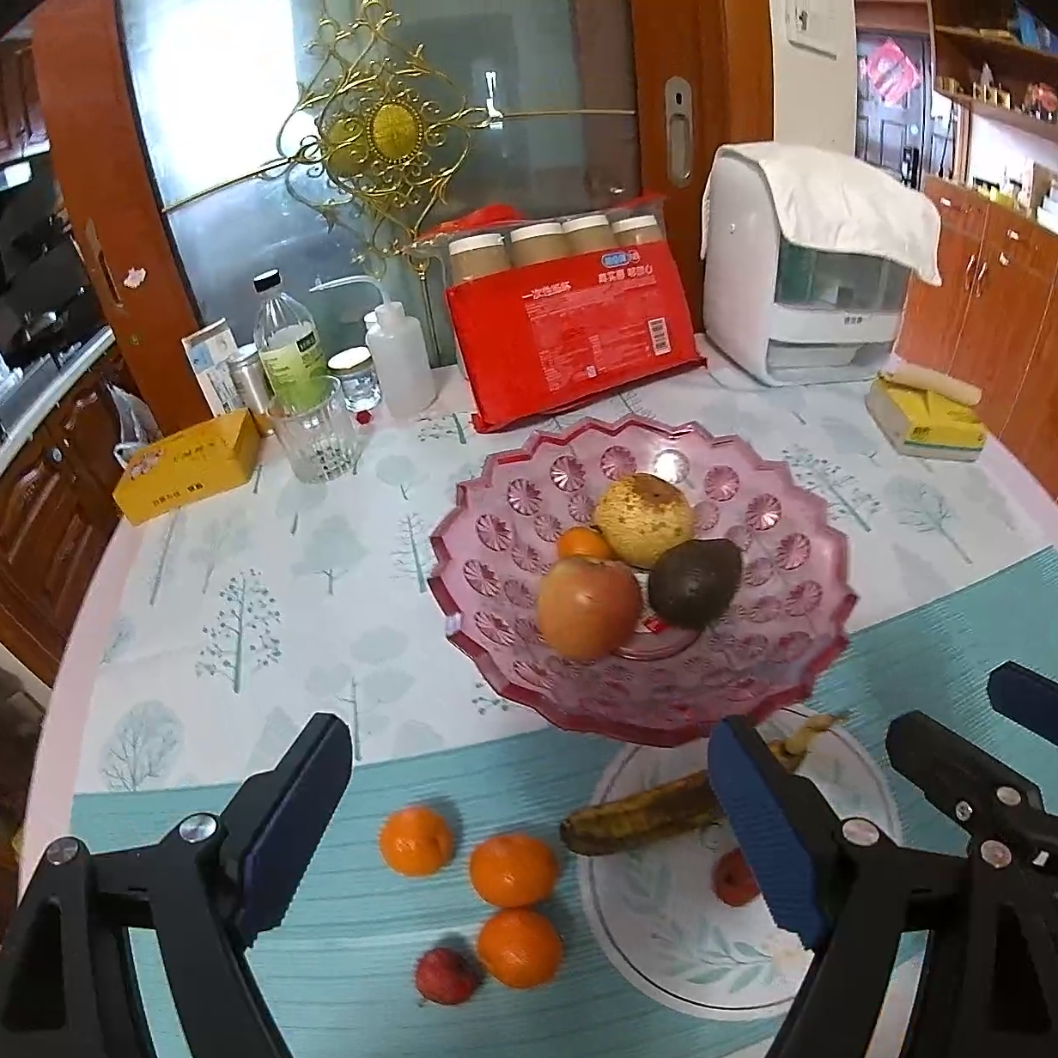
Ignore everything else; how wide is the apple (cm)?
6.5 cm
Measure the apple @ (x=587, y=606) to the pear @ (x=647, y=520), straight line. Give it in cm.
8.4 cm
For the log: distance between the yellow box @ (x=188, y=465) and the red fruit @ (x=446, y=975) (cm)?
55.2 cm
The avocado and the white appliance: which of them is farther from the lens?
the white appliance
